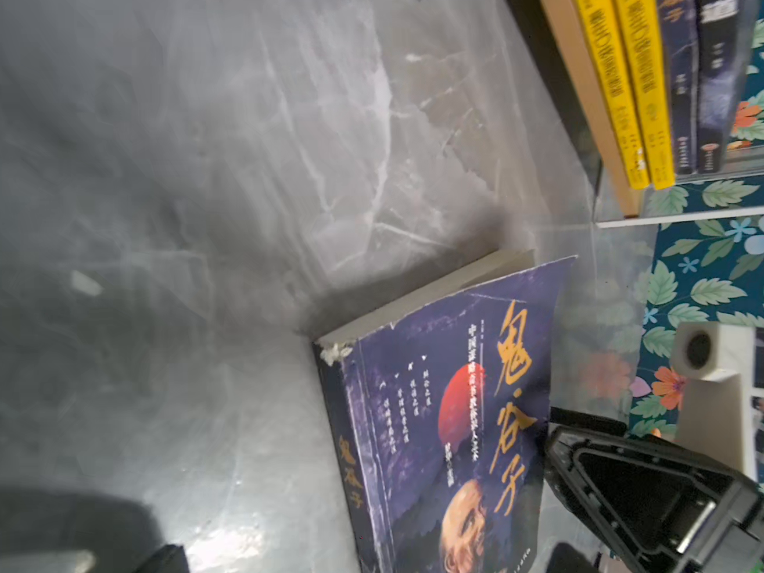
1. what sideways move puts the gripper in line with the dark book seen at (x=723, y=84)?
Right by 18.9 cm.
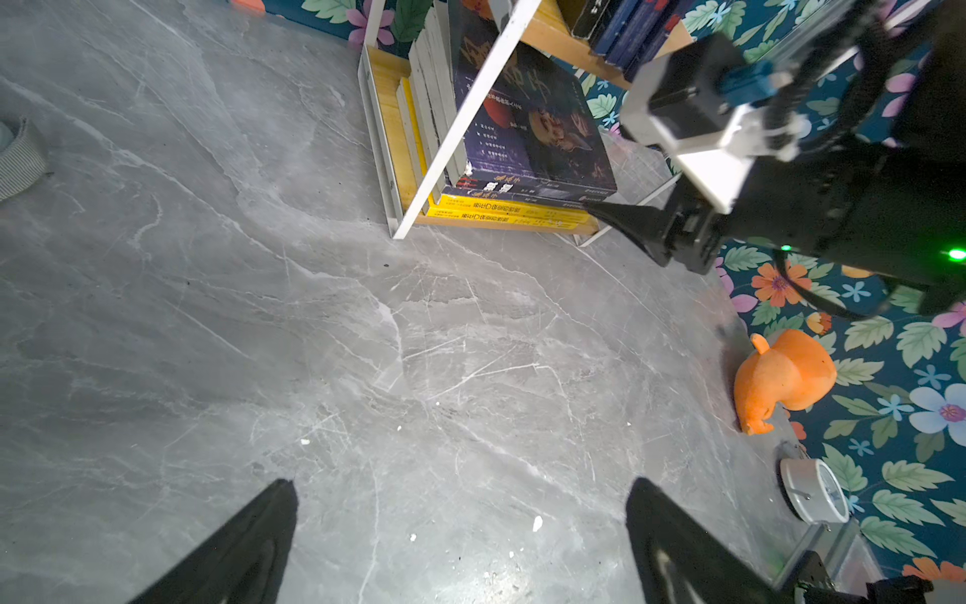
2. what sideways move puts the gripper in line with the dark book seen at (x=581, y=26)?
Right by 6.8 cm.
